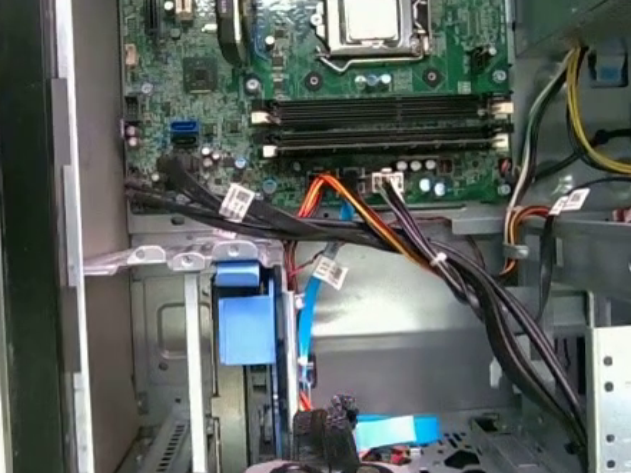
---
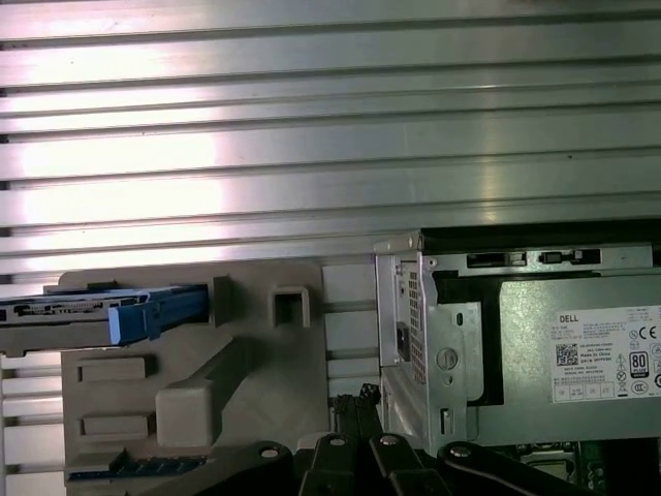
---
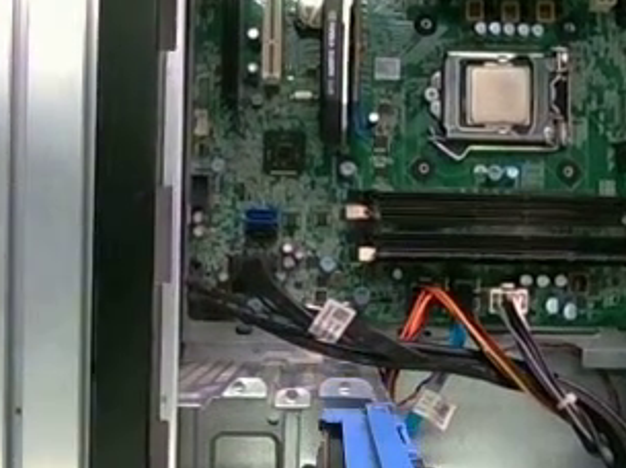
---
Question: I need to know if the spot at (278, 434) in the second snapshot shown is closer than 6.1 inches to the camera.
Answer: No

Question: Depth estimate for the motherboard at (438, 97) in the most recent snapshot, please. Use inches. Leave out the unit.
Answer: 16.4

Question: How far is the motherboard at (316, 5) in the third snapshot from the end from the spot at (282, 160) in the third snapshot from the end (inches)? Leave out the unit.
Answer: 4.0

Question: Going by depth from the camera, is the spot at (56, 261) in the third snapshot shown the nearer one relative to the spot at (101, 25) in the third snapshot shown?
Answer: No

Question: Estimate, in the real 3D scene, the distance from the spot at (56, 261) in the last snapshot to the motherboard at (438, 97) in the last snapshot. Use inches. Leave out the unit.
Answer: 8.6

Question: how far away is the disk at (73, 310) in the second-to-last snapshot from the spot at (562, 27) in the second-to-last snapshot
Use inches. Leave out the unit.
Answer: 16.6

